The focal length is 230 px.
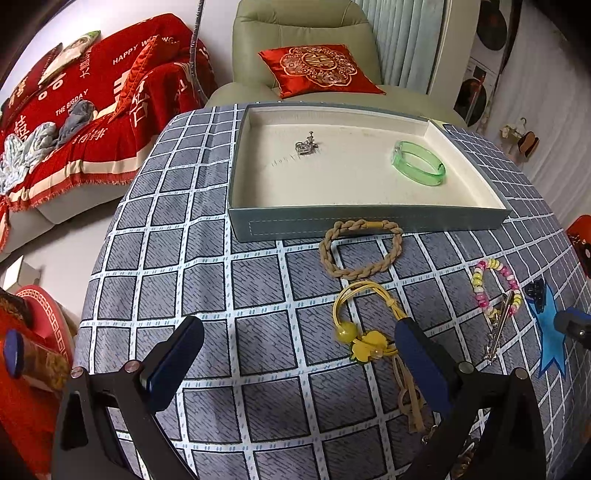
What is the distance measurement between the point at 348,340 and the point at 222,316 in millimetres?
80

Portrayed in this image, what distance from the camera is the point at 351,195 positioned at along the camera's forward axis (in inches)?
7.88

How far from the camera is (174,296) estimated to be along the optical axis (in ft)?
0.470

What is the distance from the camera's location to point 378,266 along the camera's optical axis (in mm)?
156

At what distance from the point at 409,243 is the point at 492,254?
0.361 feet

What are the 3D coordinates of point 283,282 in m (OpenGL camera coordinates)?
(-0.010, -0.020, -0.152)

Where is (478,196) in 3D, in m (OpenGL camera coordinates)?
(0.234, 0.073, -0.220)

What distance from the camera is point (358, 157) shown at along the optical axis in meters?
0.239

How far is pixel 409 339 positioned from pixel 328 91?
0.848 m

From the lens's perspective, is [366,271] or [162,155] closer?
[366,271]

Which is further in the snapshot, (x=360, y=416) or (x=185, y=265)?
(x=185, y=265)

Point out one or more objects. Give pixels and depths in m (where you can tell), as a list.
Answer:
- checked table [155, 259]: 0.159 m
- tan braided bracelet [359, 250]
- silver clip [496, 334]
- tray [332, 225]: 0.162 m
- green bangle [419, 162]
- yellow cord bracelet [359, 325]

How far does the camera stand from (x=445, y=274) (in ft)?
0.527

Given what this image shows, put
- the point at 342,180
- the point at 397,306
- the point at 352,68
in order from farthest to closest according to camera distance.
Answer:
the point at 352,68 → the point at 342,180 → the point at 397,306

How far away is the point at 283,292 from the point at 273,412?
0.077 meters

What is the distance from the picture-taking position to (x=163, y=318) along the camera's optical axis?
0.133 meters

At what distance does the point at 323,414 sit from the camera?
105 mm

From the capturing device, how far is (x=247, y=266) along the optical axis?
0.159 meters
